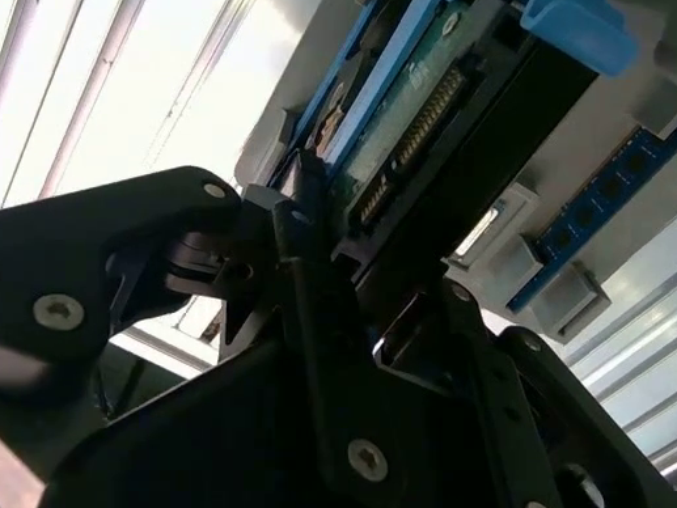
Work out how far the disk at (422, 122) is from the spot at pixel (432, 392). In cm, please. It's about 5.4 centimetres.
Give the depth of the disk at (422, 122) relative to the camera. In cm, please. About 10.8 centimetres from the camera.
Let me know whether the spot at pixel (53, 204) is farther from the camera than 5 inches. No
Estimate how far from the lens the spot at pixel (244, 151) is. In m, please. That's 0.258 metres.
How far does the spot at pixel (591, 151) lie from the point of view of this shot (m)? 0.252 metres, roughly.
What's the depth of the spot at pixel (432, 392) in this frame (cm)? I'd say 9.2 centimetres.
